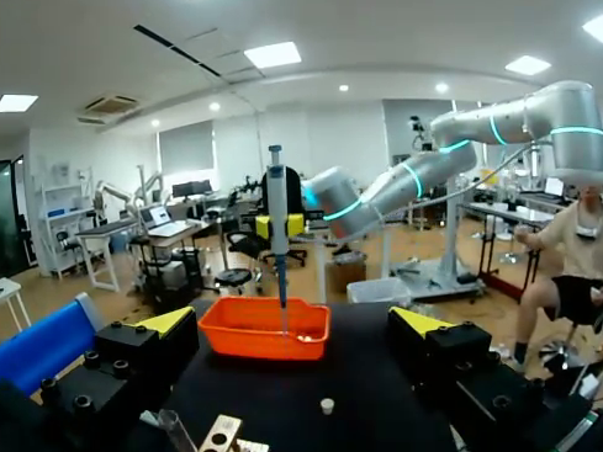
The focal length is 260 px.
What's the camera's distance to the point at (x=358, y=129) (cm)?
500.2
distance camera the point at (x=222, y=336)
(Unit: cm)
53.2
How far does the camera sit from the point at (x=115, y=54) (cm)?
170.7
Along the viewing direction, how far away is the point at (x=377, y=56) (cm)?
284.9
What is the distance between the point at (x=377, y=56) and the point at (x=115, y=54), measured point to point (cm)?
317.9
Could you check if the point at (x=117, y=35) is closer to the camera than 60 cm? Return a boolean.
False
